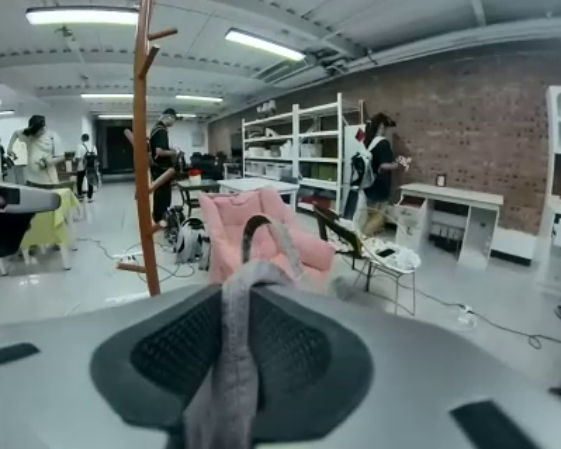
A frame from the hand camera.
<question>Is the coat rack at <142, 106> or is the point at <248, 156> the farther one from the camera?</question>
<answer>The point at <248, 156>, I'd say.</answer>
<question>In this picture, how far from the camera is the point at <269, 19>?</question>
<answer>Estimated at 161.7 centimetres.</answer>
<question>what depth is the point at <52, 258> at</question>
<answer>The depth is 153.0 centimetres.</answer>
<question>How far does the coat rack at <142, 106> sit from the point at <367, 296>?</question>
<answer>189.6 centimetres or so.</answer>
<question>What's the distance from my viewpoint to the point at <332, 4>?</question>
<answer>Roughly 157.3 centimetres.</answer>
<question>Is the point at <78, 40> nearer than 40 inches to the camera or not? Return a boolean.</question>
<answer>false</answer>
